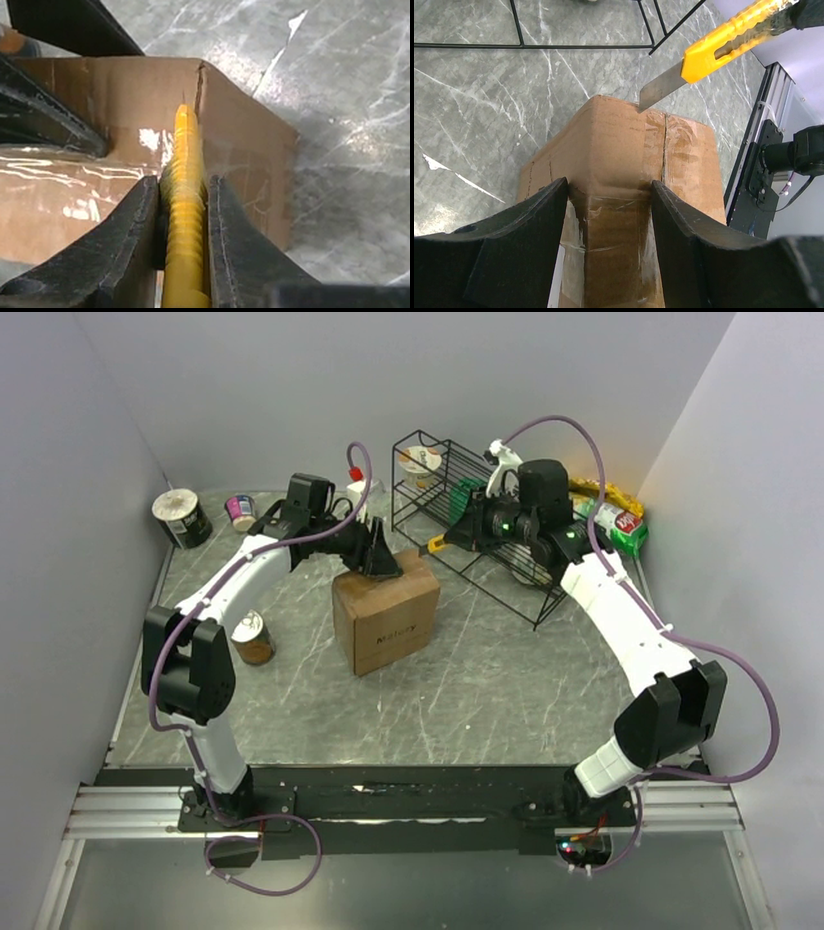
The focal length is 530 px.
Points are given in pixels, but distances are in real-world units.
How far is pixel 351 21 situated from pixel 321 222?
164 millimetres

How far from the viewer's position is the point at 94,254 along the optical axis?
9.1cm

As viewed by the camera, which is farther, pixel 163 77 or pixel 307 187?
pixel 307 187

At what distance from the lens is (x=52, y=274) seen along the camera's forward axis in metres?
0.081

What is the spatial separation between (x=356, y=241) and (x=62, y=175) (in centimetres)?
24.3

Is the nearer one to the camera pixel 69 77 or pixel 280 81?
pixel 69 77

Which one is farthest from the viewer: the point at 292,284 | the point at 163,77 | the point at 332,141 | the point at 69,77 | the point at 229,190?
the point at 332,141

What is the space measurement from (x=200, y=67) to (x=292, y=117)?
21.8cm

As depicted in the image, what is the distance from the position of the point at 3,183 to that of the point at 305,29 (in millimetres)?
284

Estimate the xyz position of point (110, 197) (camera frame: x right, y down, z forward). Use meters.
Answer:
(-0.043, 0.019, 0.242)

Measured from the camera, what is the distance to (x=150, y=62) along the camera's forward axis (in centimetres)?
24.0

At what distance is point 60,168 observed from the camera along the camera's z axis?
0.253m

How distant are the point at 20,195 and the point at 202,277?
17.4cm

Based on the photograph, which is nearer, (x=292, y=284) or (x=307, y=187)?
(x=292, y=284)

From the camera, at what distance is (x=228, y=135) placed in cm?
26.8

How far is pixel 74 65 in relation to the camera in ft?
0.845

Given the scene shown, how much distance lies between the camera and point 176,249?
0.113 metres

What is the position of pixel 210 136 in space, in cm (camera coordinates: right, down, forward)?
(0.2, -0.8, 24.3)

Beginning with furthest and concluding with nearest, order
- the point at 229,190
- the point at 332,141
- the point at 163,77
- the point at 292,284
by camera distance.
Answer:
the point at 332,141 → the point at 163,77 → the point at 229,190 → the point at 292,284

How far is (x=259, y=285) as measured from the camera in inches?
3.04

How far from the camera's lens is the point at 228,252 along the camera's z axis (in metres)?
0.093

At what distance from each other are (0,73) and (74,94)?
48 mm

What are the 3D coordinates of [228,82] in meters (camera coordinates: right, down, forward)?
(0.011, -0.035, 0.261)
